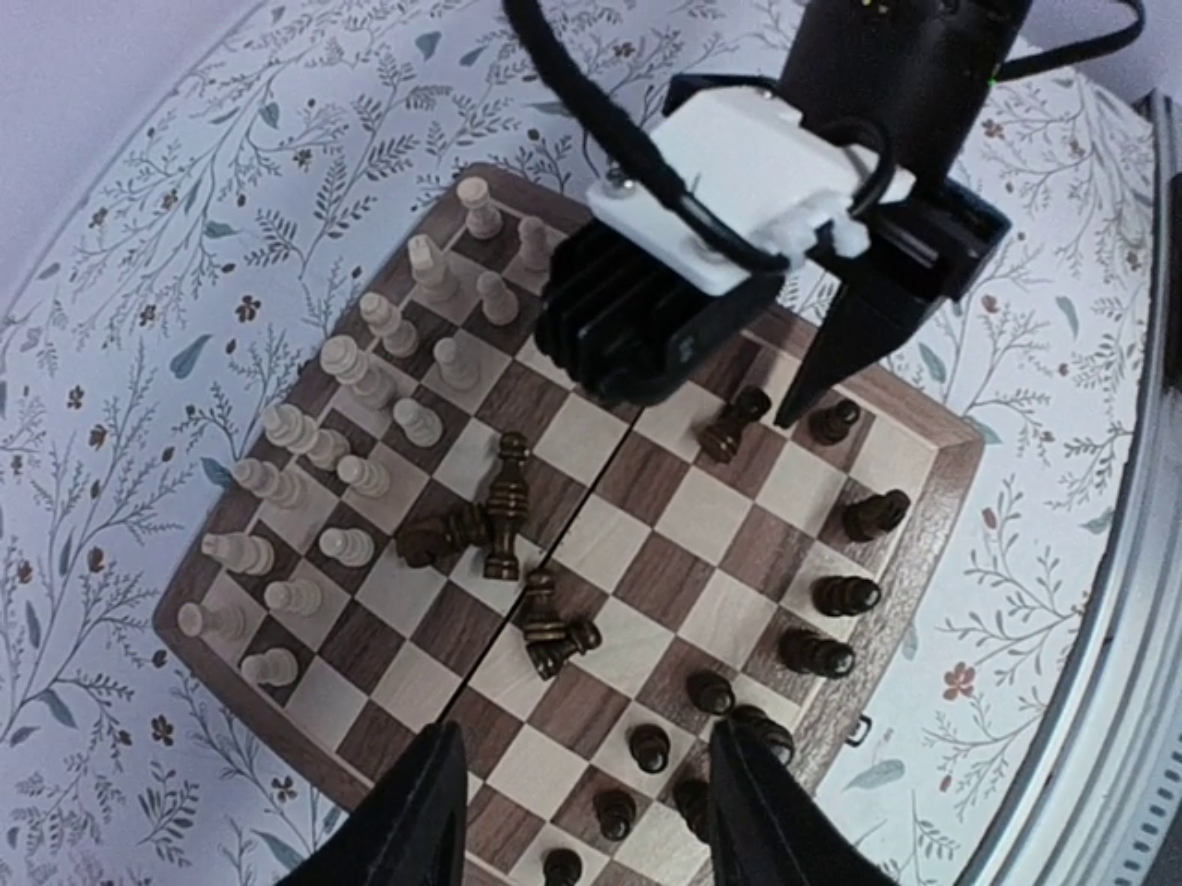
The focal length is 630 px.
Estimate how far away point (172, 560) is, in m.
0.278
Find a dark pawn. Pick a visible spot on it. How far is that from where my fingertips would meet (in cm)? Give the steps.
Where the fingertips would meet: at (588, 752), depth: about 9.4 cm
Dark pawn: at (721, 438), depth: about 23.9 cm
Ahead = object depth - fingertip depth = 23.9 - 9.4 = 14.5 cm
Right of the fingertips: about 5.2 cm
Down from the fingertips: about -5.0 cm
Distance = sqrt(ahead^2 + right^2 + down^2) = sqrt(14.5^2 + 5.2^2 + (-5.0)^2) = 16.2 cm
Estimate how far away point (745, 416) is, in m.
0.245
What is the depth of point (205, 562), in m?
0.252
